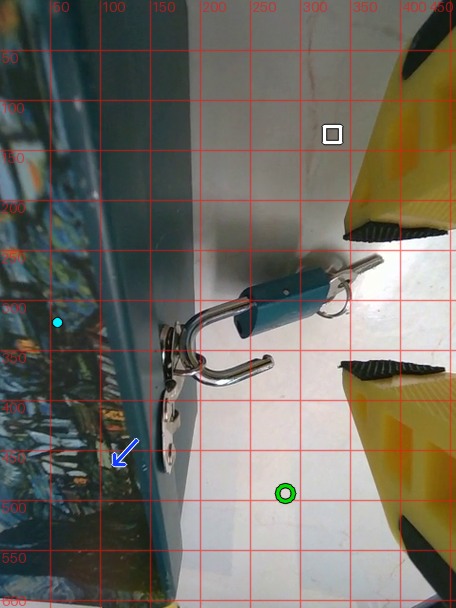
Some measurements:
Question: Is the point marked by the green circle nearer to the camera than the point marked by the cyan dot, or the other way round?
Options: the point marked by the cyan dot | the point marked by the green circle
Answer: the point marked by the cyan dot

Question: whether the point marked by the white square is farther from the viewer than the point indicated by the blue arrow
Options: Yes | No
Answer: Yes

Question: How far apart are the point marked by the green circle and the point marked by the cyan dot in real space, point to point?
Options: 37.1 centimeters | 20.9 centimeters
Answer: 20.9 centimeters

